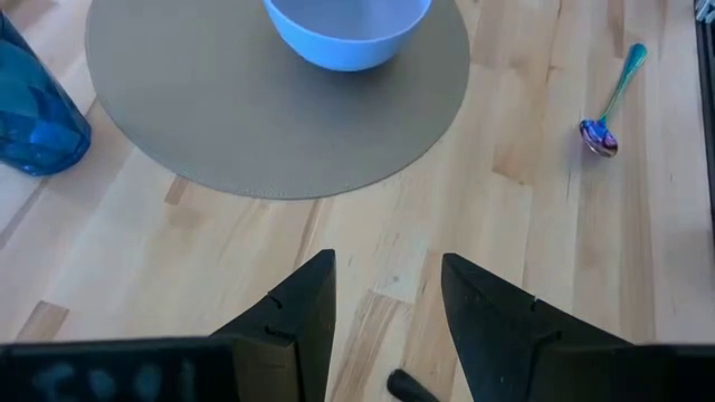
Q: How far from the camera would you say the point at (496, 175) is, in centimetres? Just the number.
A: 34.2
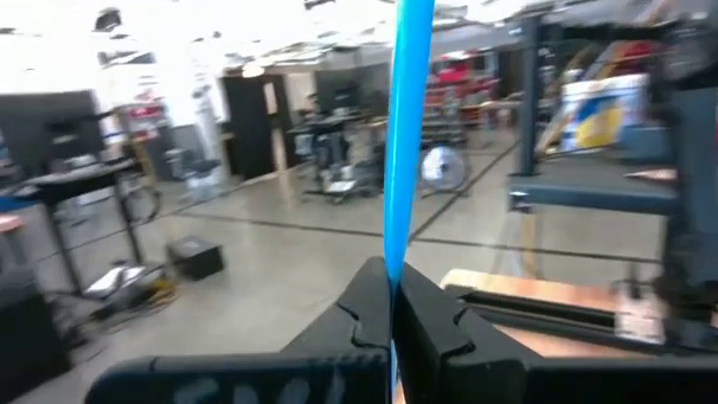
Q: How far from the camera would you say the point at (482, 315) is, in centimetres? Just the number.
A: 67.7
